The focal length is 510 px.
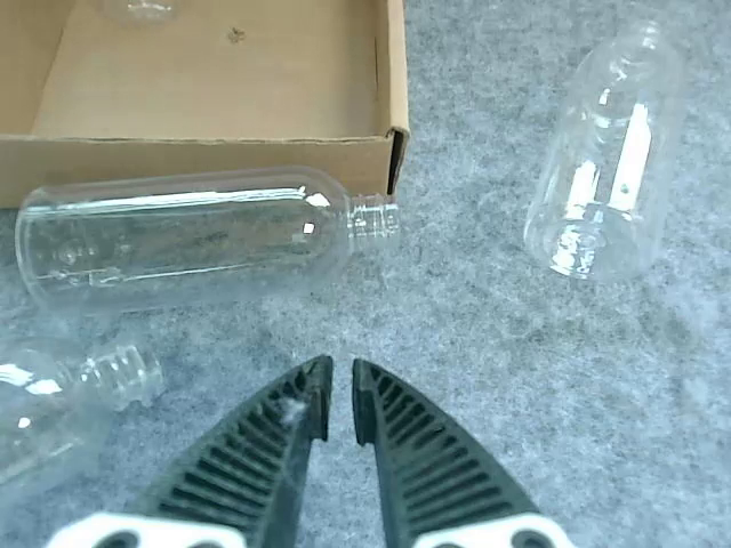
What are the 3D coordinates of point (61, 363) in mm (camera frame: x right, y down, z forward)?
(-84, 23, 136)

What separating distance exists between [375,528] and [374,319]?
2.46 inches

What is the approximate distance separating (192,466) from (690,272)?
17.7cm

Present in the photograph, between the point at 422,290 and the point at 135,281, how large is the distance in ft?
0.309

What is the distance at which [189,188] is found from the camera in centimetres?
15.7

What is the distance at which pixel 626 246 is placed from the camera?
0.621ft

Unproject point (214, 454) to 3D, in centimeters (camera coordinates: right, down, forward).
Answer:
(-2.9, 3.2, 9.0)

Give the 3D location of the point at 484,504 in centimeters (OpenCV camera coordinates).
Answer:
(1.6, 3.5, 8.0)

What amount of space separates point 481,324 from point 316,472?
0.070m

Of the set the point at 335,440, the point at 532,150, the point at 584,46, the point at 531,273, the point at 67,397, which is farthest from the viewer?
the point at 584,46

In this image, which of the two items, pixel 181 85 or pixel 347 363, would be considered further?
pixel 181 85

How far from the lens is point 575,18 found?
0.246 meters

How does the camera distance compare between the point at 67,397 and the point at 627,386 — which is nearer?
the point at 67,397

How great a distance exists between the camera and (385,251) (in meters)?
0.185

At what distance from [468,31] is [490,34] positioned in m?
0.010

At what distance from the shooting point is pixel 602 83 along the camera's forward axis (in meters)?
0.227

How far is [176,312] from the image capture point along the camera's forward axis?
0.565 feet

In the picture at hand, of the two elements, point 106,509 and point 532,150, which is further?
point 532,150

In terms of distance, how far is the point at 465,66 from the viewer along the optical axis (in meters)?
0.229

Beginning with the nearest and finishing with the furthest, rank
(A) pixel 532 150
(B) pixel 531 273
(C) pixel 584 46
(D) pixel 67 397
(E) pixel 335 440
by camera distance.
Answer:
(D) pixel 67 397 → (E) pixel 335 440 → (B) pixel 531 273 → (A) pixel 532 150 → (C) pixel 584 46

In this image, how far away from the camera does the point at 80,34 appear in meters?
0.228

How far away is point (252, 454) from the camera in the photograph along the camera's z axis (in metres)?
0.091

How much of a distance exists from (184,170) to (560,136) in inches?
5.77
